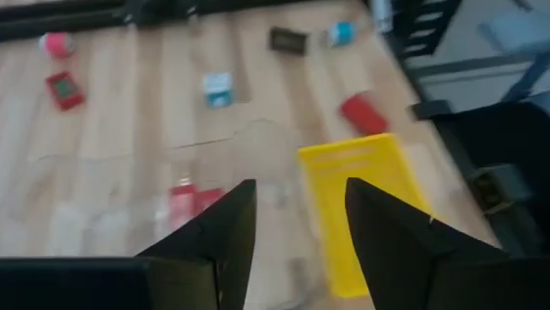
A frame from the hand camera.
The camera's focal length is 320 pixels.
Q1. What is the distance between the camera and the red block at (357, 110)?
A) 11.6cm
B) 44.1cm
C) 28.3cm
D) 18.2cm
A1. B

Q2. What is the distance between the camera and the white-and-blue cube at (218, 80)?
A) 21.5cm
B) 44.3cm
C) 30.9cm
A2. B

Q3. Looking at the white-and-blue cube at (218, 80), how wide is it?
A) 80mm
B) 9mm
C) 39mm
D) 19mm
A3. C

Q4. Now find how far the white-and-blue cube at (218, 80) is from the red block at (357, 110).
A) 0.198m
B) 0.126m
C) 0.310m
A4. A

